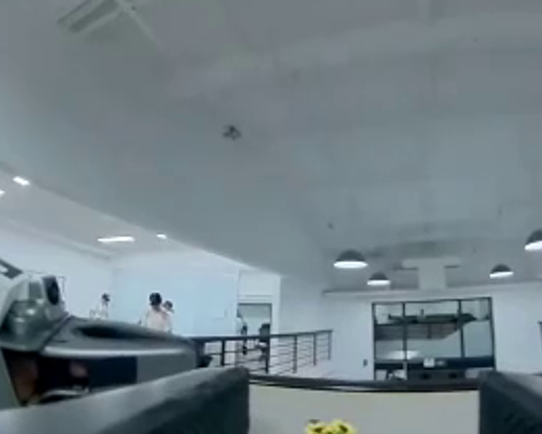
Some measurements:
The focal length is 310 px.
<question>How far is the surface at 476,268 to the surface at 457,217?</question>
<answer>1.98 meters</answer>
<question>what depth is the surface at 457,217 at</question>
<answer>5.31 meters</answer>
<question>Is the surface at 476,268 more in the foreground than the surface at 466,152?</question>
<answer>no</answer>
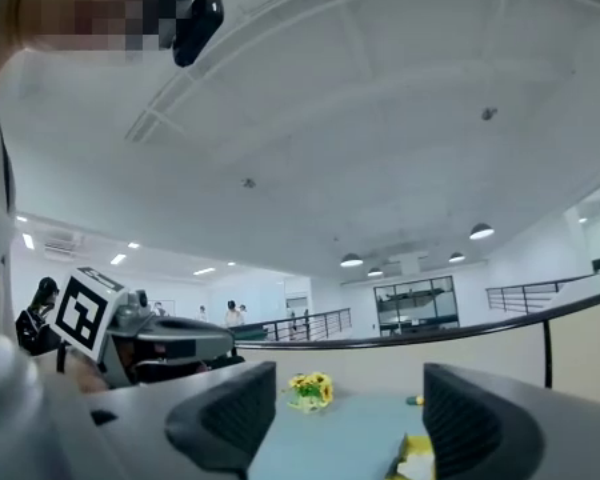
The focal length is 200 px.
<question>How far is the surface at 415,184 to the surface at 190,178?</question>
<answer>4.15 meters</answer>
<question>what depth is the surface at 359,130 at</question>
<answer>2.68 meters</answer>
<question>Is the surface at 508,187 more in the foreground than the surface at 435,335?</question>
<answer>no</answer>
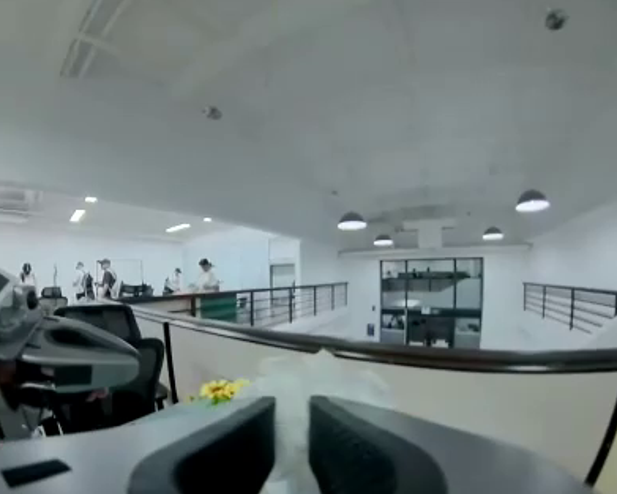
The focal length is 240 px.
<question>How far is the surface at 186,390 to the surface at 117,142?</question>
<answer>2.79 meters</answer>
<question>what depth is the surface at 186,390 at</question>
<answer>1.02 meters</answer>
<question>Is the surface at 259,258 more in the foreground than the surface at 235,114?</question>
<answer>no</answer>
